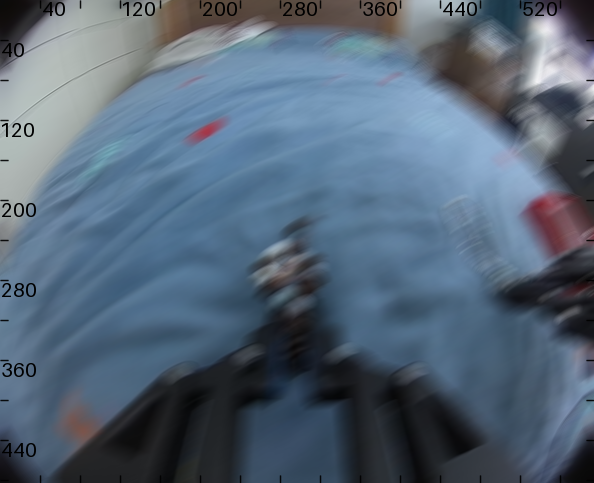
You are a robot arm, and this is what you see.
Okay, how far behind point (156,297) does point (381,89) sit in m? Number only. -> 0.249
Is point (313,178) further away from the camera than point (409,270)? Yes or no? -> yes
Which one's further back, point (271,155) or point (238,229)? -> point (271,155)
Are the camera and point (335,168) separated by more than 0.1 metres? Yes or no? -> yes
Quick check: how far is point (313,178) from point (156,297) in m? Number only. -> 0.150
